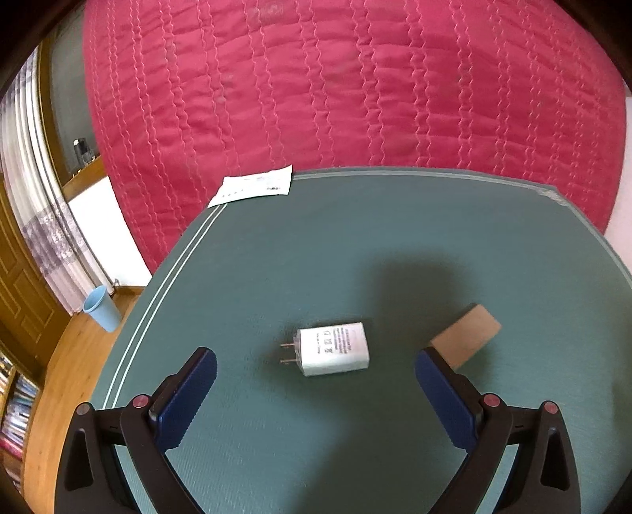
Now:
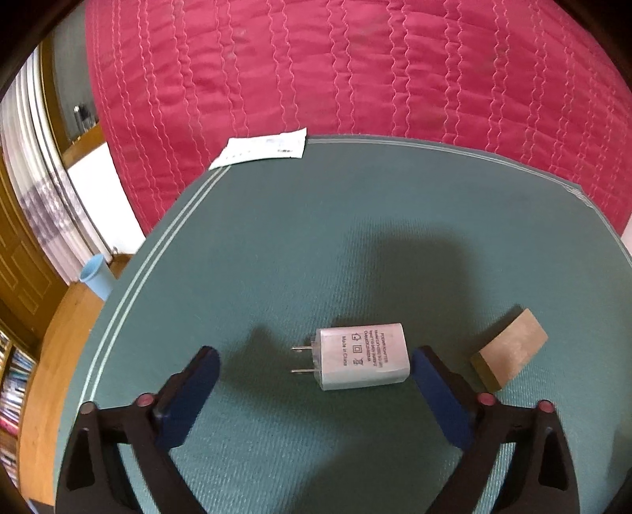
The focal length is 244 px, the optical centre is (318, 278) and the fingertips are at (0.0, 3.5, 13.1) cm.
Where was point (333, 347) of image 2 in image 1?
[309, 341]
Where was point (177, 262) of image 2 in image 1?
[187, 287]
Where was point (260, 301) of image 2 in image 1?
[256, 313]
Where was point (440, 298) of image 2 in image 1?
[402, 302]
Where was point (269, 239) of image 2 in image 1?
[263, 265]
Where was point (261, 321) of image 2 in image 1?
[256, 329]
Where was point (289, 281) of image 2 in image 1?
[279, 297]
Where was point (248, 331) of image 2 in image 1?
[246, 337]
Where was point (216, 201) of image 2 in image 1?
[217, 235]
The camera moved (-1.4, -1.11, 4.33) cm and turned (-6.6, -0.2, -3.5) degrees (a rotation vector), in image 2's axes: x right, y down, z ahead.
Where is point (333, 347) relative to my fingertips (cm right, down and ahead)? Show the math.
In image 1: (309, 341)
Lens distortion: small
With the camera's turn undone = (309, 341) rotated by (6.6, 0.2, 3.5) degrees = (307, 311)
Parallax in y = 311 - 347 = -36 px
Pixels from centre = 311 - 278 = 33 px
Depth = (focal length × move down - pixels from centre × move ahead) / parallax = (244 × (-1.11) - 33 × 4.33) / (-36) = (-270.84 - 142.89) / (-36) = -413.73 / (-36) = 11.5 cm
Right of the camera = (x - centre x) × depth / focal length = (333 - 318) × 11.5 / 244 = 0.7 cm
Down from the camera = (y - centre y) × depth / focal length = (347 - 278) × 11.5 / 244 = 3.3 cm
Offset = (right, down, depth) - fingertips = (0.7, 3.3, 11.5) - (0.0, 3.5, 13.1) = (0.7, -0.2, -1.6) cm
Between the fingers? yes
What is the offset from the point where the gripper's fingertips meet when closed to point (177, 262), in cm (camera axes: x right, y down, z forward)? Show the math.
In image 1: (187, 287)
Lens distortion: large, but it has little effect on this depth
With the camera's turn undone = (187, 287) rotated by (6.6, 0.2, 3.5) degrees = (188, 251)
Parallax in x = 188 - 177 = 11 px
Pixels from centre = 188 - 318 = -130 px
Depth = (focal length × move right - pixels from centre × move ahead) / parallax = (244 × (-1.4) - (-130) × 4.33) / 11 = (-341.6 - (-562.9)) / 11 = 221.3 / 11 = 20.1 cm
Right of the camera ≈ -13.1 cm
Down from the camera ≈ -1.5 cm
Offset = (right, down, depth) - fingertips = (-13.1, -1.5, 20.1) - (0.0, 3.5, 13.1) = (-13.1, -5.0, 7.0) cm
Between the fingers? no
